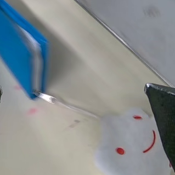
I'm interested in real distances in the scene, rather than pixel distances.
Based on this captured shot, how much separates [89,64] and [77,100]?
0.058 meters

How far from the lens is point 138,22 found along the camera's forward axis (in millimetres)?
350

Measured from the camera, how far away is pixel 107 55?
306mm

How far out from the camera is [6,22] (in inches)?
9.06

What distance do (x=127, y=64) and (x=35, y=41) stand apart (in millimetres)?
143

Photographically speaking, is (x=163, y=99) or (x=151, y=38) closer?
(x=163, y=99)

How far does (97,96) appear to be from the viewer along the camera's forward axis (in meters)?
0.268

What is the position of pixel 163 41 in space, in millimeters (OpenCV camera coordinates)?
(110, -68, 333)

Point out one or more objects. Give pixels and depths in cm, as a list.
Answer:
- thin silvery instrument [61, 102]: 25.8 cm

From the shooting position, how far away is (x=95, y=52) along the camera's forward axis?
1.008 feet

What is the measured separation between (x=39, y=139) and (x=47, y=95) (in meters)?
0.055

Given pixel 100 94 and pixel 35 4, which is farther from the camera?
pixel 35 4

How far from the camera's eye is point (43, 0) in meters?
0.355

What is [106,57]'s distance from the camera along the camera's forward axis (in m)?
0.304

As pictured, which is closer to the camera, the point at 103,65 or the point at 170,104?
the point at 170,104

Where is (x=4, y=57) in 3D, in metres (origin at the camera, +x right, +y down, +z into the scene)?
(-0.110, -0.039, 0.272)

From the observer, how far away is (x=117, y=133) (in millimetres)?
244

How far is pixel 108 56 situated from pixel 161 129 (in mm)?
218
